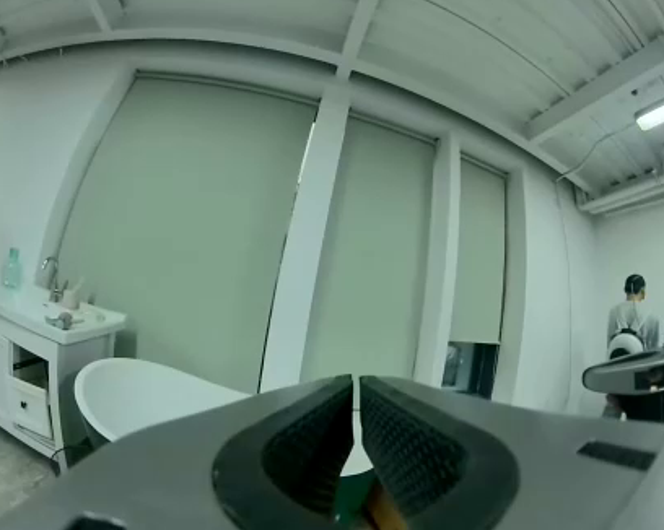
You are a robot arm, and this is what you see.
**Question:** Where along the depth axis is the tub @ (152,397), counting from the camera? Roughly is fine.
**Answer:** 0.9 meters

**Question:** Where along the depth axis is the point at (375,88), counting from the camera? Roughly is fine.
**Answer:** 1.6 meters

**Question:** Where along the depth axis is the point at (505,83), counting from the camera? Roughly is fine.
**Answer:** 1.3 meters

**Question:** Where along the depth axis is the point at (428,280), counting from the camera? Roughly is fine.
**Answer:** 1.7 meters

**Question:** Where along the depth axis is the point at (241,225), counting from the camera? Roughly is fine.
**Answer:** 1.5 meters

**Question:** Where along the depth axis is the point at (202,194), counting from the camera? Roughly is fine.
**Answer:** 1.5 meters

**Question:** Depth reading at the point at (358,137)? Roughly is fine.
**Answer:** 1.7 meters

